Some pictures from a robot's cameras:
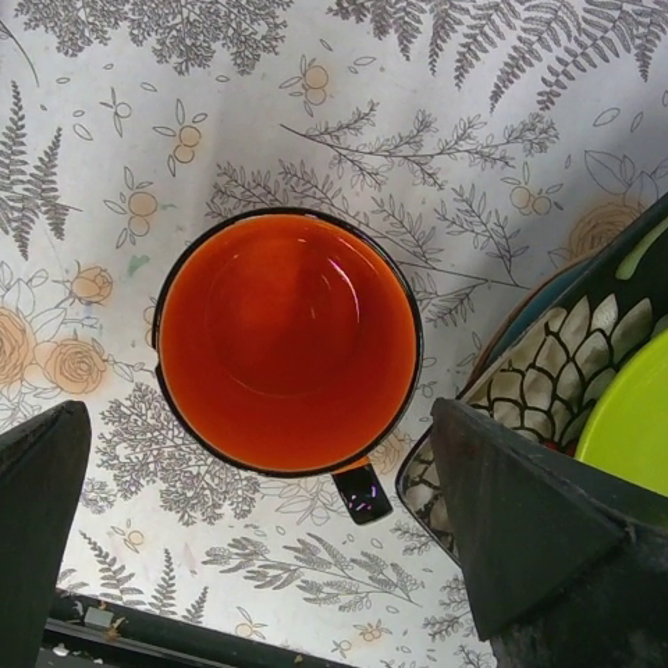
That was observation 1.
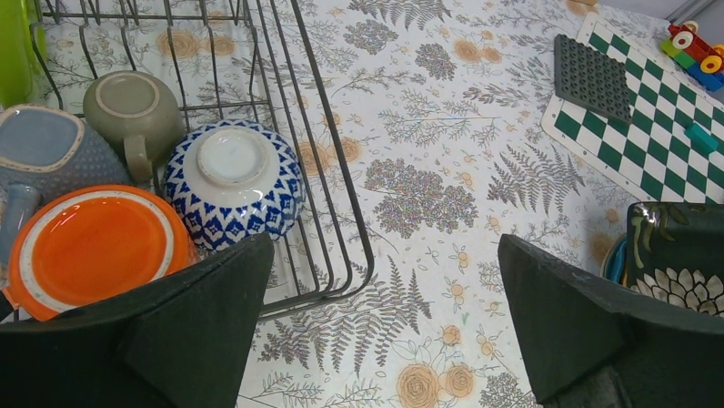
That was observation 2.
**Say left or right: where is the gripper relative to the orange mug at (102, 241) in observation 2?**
right

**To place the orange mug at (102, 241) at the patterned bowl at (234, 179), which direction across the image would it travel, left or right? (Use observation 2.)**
right

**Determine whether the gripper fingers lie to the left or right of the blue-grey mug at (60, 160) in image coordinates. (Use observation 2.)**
right

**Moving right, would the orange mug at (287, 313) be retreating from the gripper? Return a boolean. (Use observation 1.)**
true

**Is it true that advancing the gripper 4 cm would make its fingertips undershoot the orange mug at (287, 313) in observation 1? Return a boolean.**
true

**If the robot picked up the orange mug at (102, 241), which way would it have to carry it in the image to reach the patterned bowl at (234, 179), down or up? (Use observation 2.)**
up

